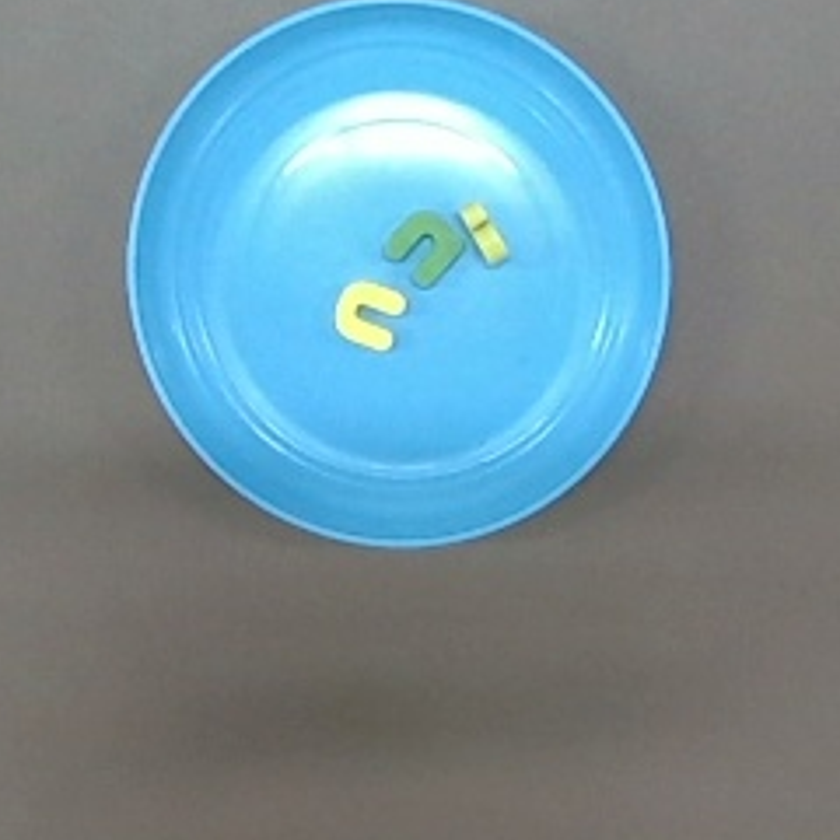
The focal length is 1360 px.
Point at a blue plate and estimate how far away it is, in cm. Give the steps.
Pixel: (421, 400)
Opposite edges: (127, 271), (670, 271)
Span in pixels = 670 − 127 = 543 px
Real span ≈ 19.8 cm
Depth = focal length × real span / span in pixels = 1360 × 19.8 / 543 = 49.6 cm
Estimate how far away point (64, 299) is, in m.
0.515
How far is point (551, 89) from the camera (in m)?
0.483
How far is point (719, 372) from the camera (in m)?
0.533
